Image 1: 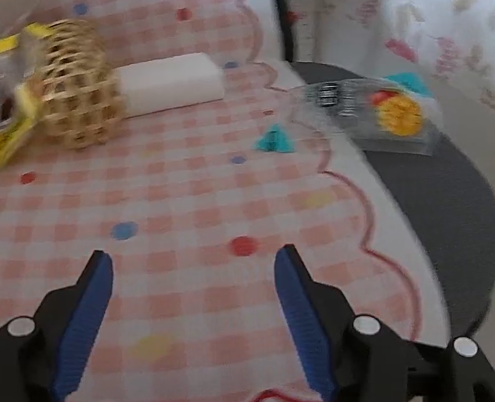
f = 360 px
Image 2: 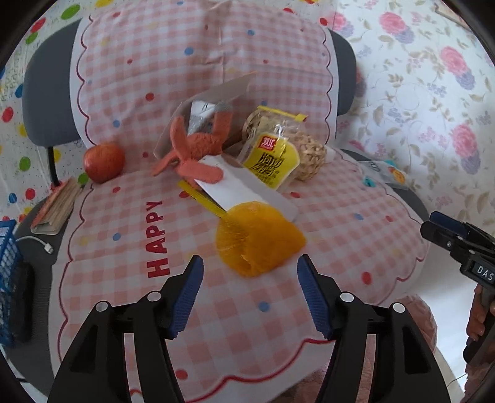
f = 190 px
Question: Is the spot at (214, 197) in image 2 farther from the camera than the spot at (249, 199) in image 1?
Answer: No

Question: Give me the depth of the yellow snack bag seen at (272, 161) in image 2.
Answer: 273 mm

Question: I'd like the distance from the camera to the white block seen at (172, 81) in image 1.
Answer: 314 mm

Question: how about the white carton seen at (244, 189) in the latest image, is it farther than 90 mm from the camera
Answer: Yes

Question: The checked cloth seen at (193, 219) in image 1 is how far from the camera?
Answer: 219 mm

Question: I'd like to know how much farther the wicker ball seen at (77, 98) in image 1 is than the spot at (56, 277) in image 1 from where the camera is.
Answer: 53 mm

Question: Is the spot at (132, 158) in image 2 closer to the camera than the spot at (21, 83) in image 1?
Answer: No

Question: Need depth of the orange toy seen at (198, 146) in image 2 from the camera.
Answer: 218 mm

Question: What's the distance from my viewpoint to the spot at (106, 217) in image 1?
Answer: 217 mm

